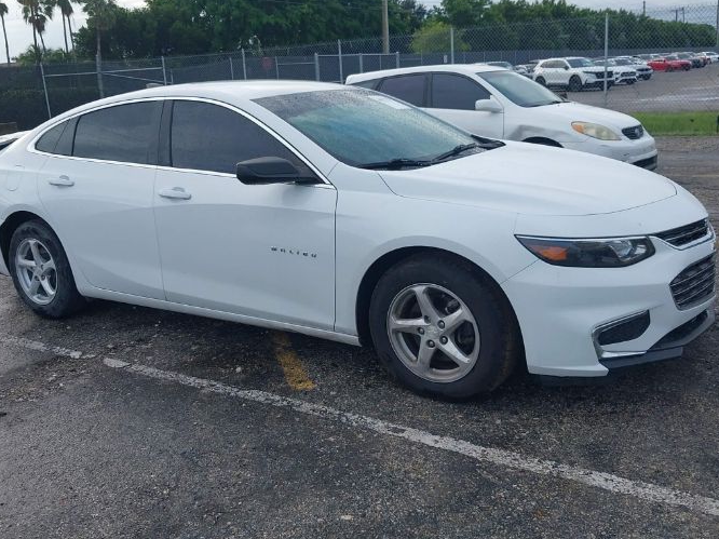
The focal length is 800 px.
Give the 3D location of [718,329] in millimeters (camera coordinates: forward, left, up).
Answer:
(4816, -2110, -353)

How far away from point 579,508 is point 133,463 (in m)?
1.90

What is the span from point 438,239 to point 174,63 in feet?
77.7

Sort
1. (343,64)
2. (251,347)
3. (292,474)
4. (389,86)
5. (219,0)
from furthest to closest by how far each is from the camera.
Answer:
(219,0) → (343,64) → (389,86) → (251,347) → (292,474)

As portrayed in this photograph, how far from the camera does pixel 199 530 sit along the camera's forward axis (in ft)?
9.95

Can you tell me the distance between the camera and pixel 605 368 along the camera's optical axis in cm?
362

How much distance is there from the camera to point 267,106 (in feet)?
15.0

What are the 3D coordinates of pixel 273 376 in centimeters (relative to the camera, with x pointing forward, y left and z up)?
(448, 48, -60)

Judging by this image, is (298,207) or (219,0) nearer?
(298,207)

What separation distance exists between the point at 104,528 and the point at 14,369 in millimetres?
2037

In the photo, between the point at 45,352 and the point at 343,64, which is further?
the point at 343,64

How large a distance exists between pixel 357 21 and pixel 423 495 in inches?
2755

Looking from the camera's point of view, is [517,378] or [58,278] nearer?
[517,378]

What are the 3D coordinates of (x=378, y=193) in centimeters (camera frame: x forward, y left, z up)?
(401, -9, 38)

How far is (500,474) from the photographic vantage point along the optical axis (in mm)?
3343

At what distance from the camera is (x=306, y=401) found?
163 inches

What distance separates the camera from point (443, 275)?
3775mm

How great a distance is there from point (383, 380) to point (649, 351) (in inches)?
53.4

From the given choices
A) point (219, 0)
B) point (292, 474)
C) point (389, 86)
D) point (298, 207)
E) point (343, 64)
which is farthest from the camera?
point (219, 0)

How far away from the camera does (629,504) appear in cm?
309

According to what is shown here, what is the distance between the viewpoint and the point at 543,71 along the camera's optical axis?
3354 centimetres

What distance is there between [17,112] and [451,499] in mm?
20022

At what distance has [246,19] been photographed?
199 feet
